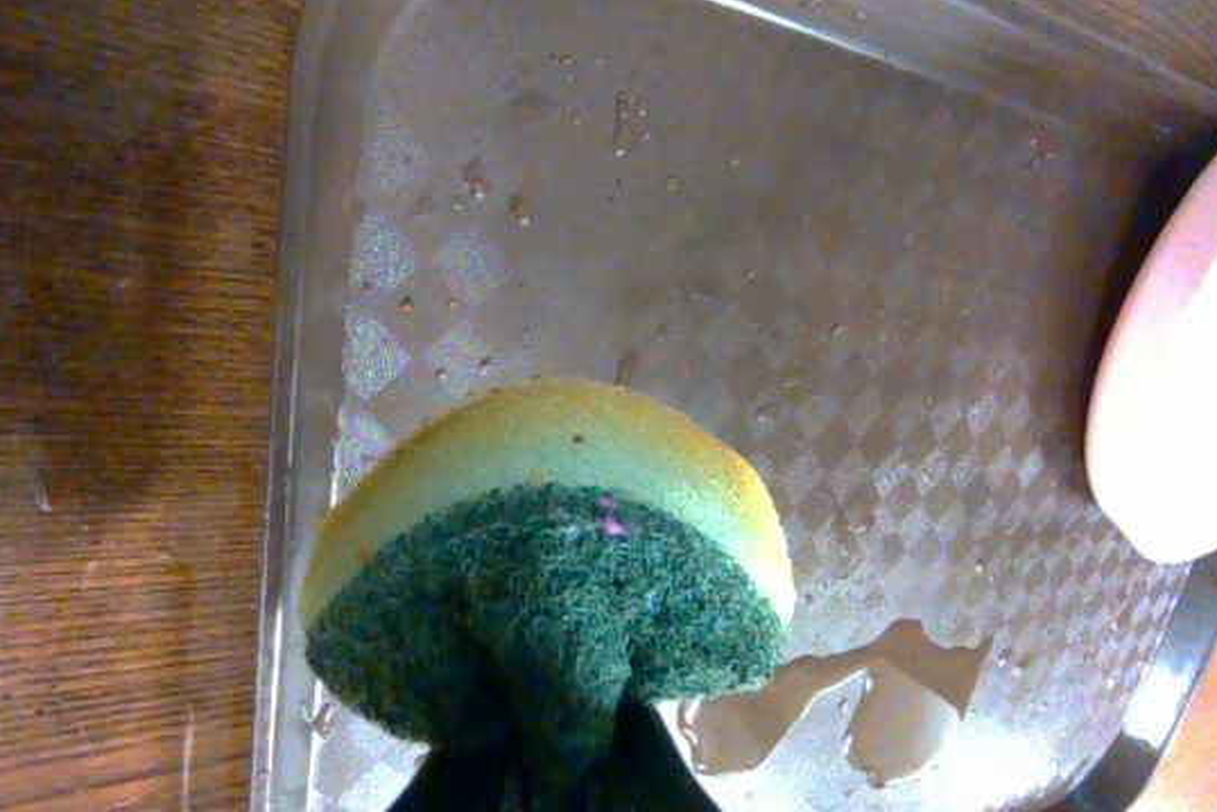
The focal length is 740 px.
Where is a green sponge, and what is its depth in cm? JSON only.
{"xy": [550, 605], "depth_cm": 7.6}
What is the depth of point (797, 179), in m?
0.166
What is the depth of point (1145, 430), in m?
0.236
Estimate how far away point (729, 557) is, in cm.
8.4
